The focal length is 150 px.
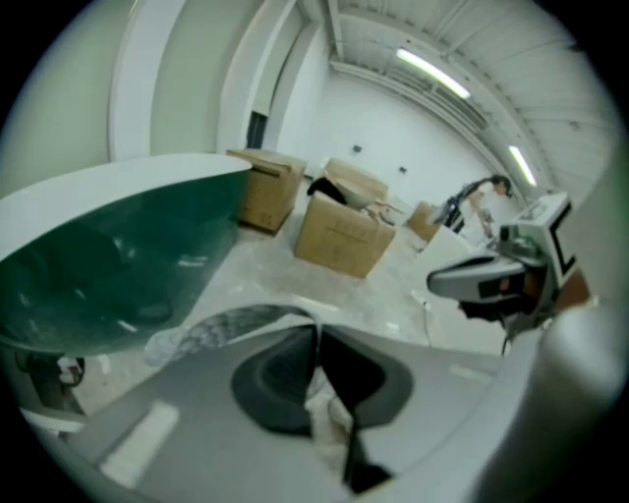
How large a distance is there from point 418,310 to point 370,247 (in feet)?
2.320

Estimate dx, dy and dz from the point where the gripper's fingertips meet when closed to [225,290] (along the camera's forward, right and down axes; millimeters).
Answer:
(559, -465, 134)

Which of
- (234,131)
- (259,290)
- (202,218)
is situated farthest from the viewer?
(234,131)

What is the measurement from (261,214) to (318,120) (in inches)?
113.87

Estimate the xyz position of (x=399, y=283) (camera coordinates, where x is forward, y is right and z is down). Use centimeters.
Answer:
(122.5, 75.4, 27.4)

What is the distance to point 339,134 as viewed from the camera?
2559 mm

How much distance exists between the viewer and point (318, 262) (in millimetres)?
1043

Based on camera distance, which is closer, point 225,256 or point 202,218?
point 202,218

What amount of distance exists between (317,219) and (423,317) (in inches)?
43.49

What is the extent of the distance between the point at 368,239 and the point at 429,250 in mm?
1183

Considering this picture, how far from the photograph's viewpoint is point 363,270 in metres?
1.039

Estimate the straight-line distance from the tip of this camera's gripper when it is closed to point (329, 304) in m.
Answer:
0.761

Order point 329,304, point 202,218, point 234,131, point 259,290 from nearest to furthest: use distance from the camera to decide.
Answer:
point 202,218 < point 259,290 < point 329,304 < point 234,131

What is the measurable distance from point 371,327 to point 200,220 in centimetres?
96.1

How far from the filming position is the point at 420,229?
2910 mm

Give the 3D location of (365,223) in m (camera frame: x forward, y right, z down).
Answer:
(0.819, 0.281, -0.171)

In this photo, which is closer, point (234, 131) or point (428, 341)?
point (428, 341)

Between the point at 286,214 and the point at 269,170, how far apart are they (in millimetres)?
536

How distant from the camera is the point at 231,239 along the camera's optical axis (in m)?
0.800

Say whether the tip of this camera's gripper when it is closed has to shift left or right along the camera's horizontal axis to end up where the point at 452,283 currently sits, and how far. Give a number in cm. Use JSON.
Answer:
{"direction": "right", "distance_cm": 13.4}

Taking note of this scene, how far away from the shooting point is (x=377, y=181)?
43.88 inches

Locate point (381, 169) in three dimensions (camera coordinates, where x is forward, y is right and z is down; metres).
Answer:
(2.805, 1.421, -1.819)

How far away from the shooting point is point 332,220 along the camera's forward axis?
0.835 metres

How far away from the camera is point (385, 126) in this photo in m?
2.294

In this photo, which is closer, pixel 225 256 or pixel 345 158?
pixel 225 256

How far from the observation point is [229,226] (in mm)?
687

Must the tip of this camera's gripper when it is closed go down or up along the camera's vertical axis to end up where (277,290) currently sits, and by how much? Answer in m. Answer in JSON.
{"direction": "down", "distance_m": 0.150}
